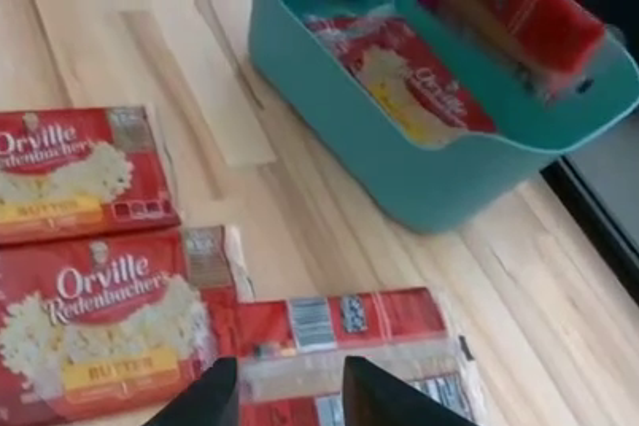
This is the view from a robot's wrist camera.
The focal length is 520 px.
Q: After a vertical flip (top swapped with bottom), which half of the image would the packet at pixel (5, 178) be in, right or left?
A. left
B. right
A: A. left
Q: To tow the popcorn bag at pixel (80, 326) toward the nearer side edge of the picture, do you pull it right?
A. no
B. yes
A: A. no
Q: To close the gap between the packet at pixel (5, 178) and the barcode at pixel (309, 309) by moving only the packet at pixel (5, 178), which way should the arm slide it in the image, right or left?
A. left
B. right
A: B. right
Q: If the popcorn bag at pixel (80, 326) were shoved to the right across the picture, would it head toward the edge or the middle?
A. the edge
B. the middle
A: B. the middle
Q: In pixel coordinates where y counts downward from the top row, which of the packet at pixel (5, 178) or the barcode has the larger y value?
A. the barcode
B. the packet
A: A. the barcode
